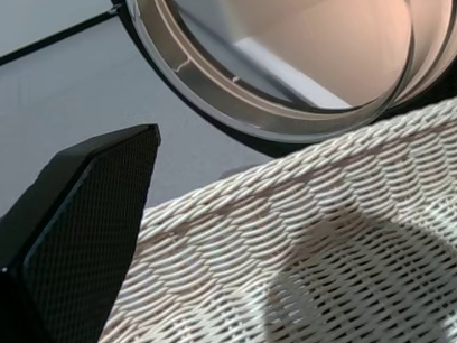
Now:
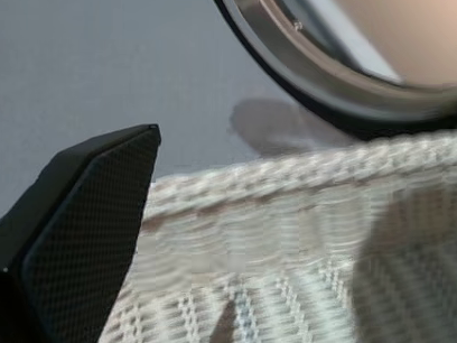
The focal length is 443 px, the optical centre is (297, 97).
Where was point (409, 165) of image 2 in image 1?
[338, 154]
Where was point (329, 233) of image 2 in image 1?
[290, 229]
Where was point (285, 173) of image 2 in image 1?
[235, 183]
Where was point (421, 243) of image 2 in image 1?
[374, 222]
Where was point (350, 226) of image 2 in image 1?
[306, 220]
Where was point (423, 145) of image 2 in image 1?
[349, 136]
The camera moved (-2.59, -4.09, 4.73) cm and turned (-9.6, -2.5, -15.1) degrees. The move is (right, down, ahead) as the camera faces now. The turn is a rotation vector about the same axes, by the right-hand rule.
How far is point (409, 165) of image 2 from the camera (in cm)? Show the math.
Match in image 1: (338, 154)
Lens distortion: small
Corrected for the turn = (338, 154) rotated by (9.6, 2.5, 15.1) degrees = (350, 92)
Disparity in y = 92 - 165 = -73 px
Pixels from centre = 92 - 97 = -5 px
Depth = (focal length * move down - pixels from centre * move ahead) / disparity = (443 * (-4.09) - (-5) * 4.73) / (-73) = (-1811.87 - (-23.65)) / (-73) = -1788.22 / (-73) = 24.5 cm
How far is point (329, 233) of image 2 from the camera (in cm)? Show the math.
Match in image 1: (290, 229)
Lens distortion: small
Corrected for the turn = (290, 229) rotated by (9.6, 2.5, 15.1) degrees = (286, 148)
Disparity in y = 148 - 233 = -85 px
Pixels from centre = 148 - 97 = 51 px
Depth = (focal length * move down - pixels from centre * move ahead) / disparity = (443 * (-4.09) - 51 * 4.73) / (-85) = (-1811.87 - 241.23) / (-85) = -2053.1 / (-85) = 24.2 cm
